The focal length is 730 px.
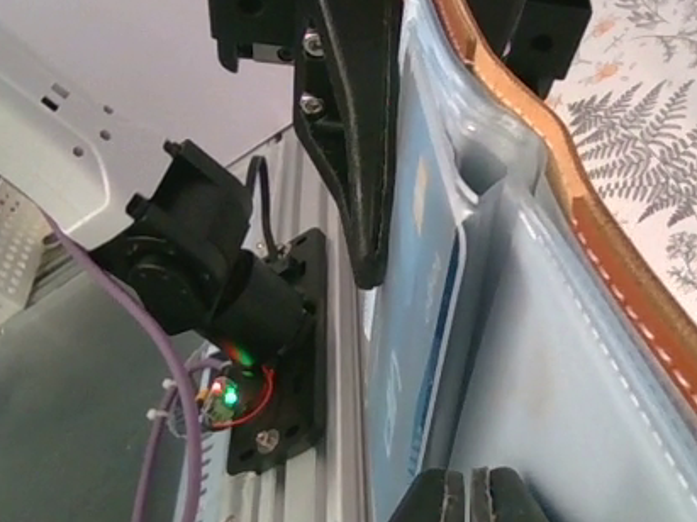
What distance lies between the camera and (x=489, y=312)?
9.5 centimetres

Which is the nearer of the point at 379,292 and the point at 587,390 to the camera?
the point at 587,390

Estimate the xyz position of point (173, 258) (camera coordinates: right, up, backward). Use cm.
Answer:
(-9.5, 0.2, -42.5)

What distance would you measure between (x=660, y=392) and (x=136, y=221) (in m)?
0.374

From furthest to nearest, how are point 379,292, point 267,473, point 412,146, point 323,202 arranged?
point 323,202 > point 267,473 > point 379,292 > point 412,146

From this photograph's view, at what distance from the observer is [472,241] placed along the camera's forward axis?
9.2cm

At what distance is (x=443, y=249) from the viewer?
98 millimetres

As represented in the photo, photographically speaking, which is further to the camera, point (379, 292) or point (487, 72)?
point (379, 292)

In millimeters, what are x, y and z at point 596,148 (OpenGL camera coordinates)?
(158, 72, -446)

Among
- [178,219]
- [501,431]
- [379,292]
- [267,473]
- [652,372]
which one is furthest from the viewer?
[267,473]

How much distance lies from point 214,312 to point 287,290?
5.7 centimetres

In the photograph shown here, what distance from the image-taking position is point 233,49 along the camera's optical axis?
209 millimetres

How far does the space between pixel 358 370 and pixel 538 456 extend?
1.237 ft

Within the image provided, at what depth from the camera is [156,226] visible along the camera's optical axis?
1.346 feet

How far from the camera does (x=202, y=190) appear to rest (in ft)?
1.446

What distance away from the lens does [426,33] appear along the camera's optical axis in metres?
0.119

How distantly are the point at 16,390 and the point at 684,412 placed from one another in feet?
2.590

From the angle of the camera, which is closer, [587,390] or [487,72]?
[587,390]

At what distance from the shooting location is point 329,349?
48.8 centimetres

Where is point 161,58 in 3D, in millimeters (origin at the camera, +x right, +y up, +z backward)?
(-173, 192, -720)

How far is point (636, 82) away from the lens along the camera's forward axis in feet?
1.514

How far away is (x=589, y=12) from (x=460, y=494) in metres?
0.160

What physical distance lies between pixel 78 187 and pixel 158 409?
0.212 m
